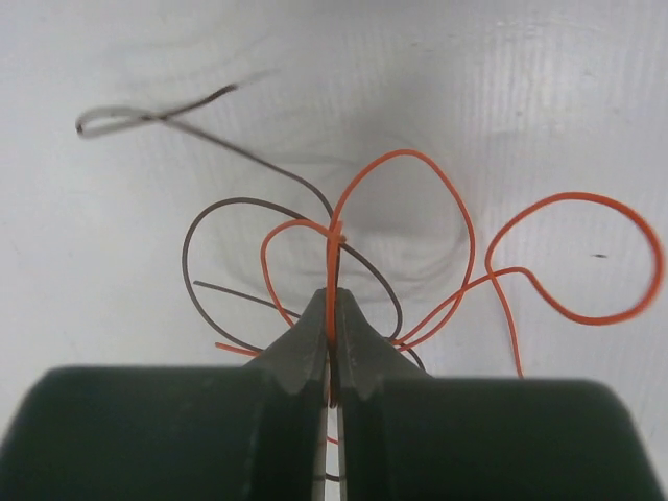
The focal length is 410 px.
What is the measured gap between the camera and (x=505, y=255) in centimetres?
16.9

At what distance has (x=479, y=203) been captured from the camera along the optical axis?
162 millimetres

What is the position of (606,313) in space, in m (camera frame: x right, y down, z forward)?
(0.116, 0.025, 0.172)

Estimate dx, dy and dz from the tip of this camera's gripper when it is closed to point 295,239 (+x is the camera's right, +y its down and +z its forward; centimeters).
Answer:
(-1.6, -2.5, 3.6)

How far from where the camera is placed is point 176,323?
22.1cm

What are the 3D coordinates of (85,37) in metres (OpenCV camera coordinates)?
(-0.101, -0.089, 0.163)

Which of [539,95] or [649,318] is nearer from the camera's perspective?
[539,95]

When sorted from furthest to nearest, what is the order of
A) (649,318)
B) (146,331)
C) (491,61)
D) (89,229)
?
(146,331) → (89,229) → (649,318) → (491,61)

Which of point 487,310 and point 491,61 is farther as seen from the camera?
point 487,310

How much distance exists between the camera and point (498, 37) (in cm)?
13.7

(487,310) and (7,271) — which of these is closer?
(487,310)

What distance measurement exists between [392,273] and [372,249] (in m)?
0.015

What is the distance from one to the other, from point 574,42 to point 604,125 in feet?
0.101

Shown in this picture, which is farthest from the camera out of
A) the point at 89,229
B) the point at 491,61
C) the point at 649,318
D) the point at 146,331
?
the point at 146,331

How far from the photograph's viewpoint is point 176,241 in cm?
19.8

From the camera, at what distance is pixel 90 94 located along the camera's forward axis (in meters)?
0.173

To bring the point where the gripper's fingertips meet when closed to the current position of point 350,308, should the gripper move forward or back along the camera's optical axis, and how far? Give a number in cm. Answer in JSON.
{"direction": "back", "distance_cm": 2.8}

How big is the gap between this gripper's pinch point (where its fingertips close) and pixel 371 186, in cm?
5.2

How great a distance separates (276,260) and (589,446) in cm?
16.9

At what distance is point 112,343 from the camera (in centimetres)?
23.7

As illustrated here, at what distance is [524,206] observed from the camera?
0.522 feet

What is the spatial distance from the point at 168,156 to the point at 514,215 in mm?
149

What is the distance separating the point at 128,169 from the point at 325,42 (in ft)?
0.347

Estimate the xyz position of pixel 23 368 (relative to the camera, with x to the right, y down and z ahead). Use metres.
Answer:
(-0.203, 0.074, 0.263)

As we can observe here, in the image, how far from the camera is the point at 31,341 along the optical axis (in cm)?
25.0

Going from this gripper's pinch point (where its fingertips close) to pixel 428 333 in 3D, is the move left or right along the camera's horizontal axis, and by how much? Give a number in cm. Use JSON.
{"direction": "right", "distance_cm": 4.6}

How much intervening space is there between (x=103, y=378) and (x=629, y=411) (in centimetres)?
23.4
